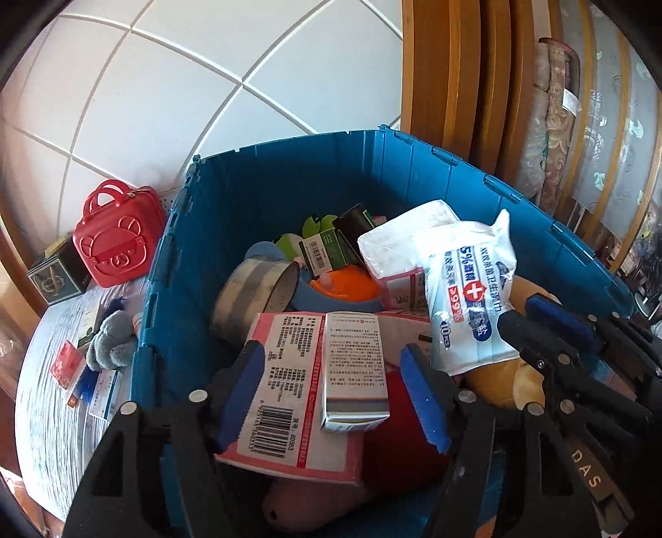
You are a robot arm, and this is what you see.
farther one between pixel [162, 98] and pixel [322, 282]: pixel [162, 98]
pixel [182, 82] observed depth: 0.424 m
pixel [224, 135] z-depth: 0.567 m
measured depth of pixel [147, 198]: 0.510 m
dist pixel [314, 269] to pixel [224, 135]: 0.514 m
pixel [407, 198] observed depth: 0.453 m
